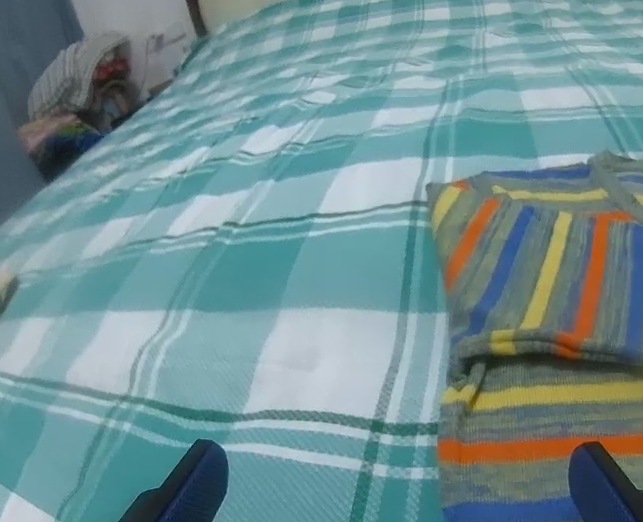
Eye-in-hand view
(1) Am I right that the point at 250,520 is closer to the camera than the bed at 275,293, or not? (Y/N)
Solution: Y.
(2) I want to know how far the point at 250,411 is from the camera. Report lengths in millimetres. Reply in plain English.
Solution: Along the camera's viewing axis, the point at 250,411 is 150 mm out.
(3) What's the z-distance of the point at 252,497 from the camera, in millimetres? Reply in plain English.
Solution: Measured from the camera, the point at 252,497 is 122 mm away.
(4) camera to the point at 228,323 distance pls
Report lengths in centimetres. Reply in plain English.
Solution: Relative to the camera, the point at 228,323 sits at a depth of 19.3 cm.
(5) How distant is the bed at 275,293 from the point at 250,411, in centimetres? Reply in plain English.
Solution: The bed at 275,293 lies at a distance from the point at 250,411 of about 6.3 cm.
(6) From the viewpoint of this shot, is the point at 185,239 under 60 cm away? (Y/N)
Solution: Y.
